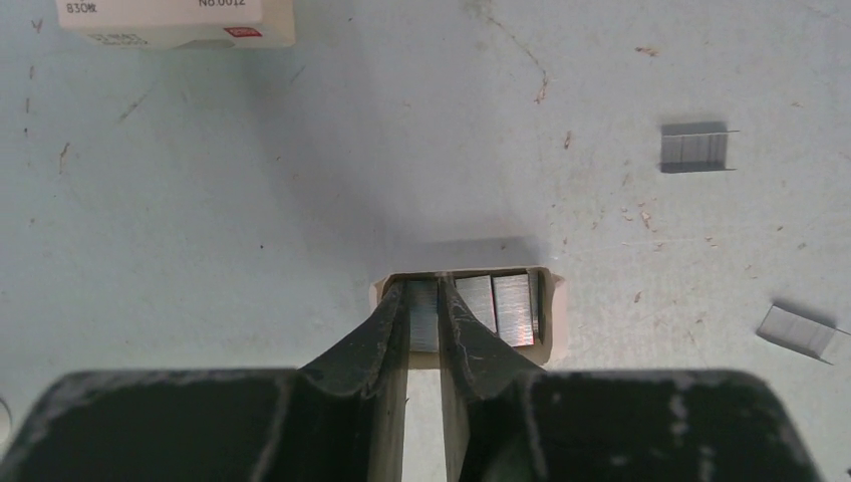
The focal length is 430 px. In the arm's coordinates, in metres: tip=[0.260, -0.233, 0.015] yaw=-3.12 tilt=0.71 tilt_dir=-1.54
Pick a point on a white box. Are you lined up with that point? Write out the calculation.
White box: pixel (136, 24)
Going straight down, the gripper lands at: (423, 287)
Gap right in the picture ≈ -0.075 m
Gap up in the picture ≈ 0.082 m
Picture right, in the arm's axes = (cos(yaw), sin(yaw)) = (cos(-3.12), sin(-3.12)) = (-1.000, -0.022)
Picture up, in the arm's axes = (-sin(yaw), cos(yaw)) = (0.022, -1.000)
Move = gap right × picture right + gap up × picture up = -0.075 × (-1.000, -0.022) + 0.082 × (0.022, -1.000) = (0.077, -0.080) m
Goal = tip + move = (0.260, -0.233) + (0.077, -0.080) = (0.337, -0.313) m
Length of the move = √(0.077² + (-0.080)²) = 0.111 m
Lined up (within 0.02 m)? 0.111 ≥ 0.02, so no
